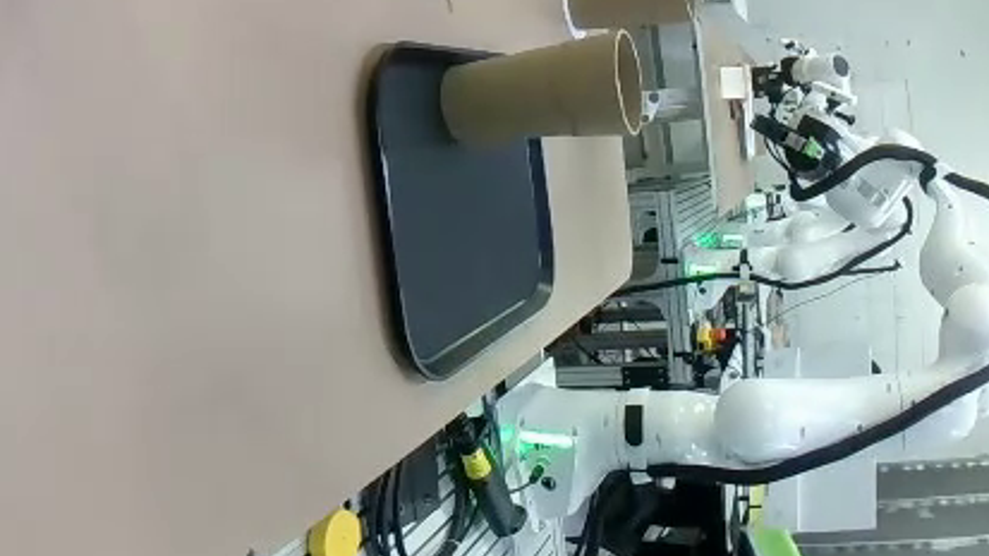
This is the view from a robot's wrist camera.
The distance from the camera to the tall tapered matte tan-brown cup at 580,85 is 66.6 cm.
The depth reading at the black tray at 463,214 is 75.6 cm.
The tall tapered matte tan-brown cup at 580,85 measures 7.0 cm across.
